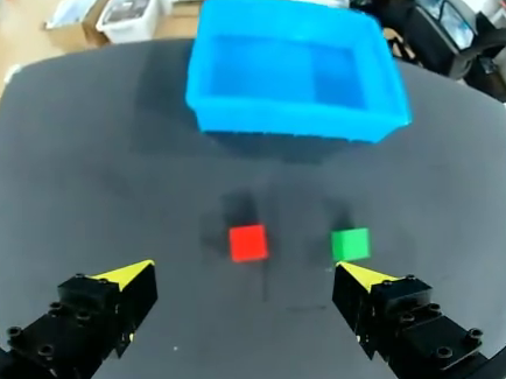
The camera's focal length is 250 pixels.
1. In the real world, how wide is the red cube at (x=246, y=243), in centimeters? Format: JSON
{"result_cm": 3.4}
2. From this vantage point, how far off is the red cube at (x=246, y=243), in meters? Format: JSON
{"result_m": 0.217}
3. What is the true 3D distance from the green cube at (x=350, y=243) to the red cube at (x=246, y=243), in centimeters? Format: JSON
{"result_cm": 10.3}
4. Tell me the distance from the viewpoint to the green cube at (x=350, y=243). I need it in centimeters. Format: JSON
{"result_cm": 22.2}
